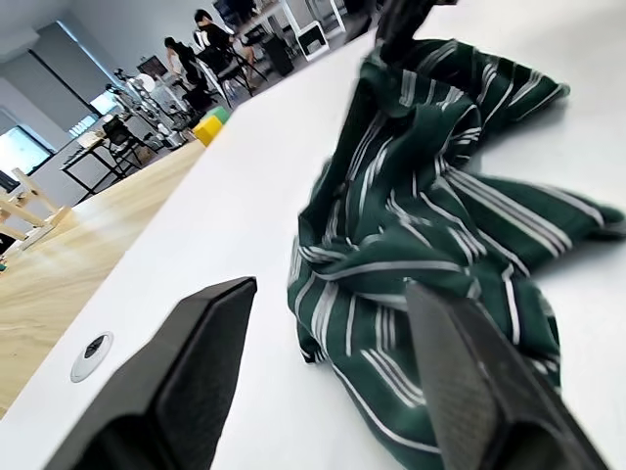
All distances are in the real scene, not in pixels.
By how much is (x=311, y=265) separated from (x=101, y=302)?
14.08 inches

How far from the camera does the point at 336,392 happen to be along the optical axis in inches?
6.56

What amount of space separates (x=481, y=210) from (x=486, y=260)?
3.8 centimetres

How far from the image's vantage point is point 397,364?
0.145 metres

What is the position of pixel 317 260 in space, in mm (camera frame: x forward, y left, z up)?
(190, 1, -3)

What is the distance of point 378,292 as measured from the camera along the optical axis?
16.2cm

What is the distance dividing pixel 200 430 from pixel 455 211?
6.95 inches

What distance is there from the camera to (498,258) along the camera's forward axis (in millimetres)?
158

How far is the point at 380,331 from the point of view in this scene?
0.519 feet

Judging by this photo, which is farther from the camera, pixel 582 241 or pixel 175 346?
pixel 582 241

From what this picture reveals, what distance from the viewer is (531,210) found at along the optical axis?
0.162m

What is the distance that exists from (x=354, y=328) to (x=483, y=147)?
0.183 meters

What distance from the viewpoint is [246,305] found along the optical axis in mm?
91

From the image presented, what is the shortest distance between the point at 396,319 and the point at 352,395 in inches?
1.76

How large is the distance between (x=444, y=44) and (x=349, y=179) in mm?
138

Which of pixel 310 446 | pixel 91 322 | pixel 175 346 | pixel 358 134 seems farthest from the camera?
pixel 91 322

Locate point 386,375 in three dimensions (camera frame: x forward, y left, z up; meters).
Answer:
(0.143, -0.032, -0.057)

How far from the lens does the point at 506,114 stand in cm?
23.1

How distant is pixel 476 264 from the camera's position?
15.5cm

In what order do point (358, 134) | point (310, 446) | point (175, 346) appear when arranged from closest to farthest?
point (175, 346), point (310, 446), point (358, 134)

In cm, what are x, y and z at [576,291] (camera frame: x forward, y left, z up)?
(14.3, -12.5, -1.7)

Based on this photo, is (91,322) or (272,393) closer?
(272,393)

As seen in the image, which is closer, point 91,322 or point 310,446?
point 310,446
